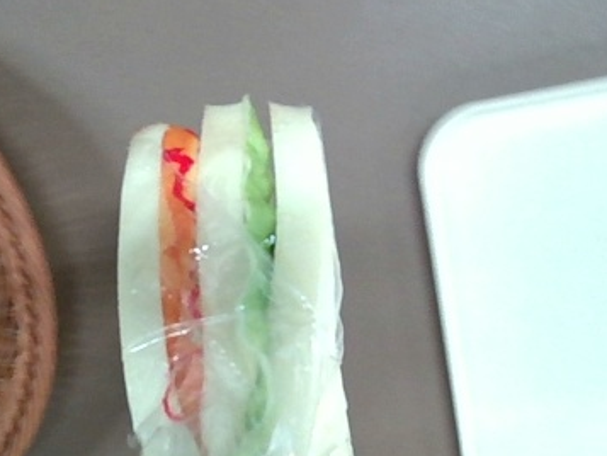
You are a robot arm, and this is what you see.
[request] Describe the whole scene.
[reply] A sandwich with white bread and layers of orange-red and green filling lies on a plain grey-brown surface, partly covered in clear plastic wrap. Part of a brown woven item shows at the left edge. A white tray-like object with a rounded corner is cut off by the right edge.
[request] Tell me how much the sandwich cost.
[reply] Can't tell from the photo.
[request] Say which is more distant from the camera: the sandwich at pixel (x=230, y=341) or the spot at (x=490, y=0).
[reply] spot at (x=490, y=0)
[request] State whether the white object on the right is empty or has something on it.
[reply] The part of it that is in view is empty.
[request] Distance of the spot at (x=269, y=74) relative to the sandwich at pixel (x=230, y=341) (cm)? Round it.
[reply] 25
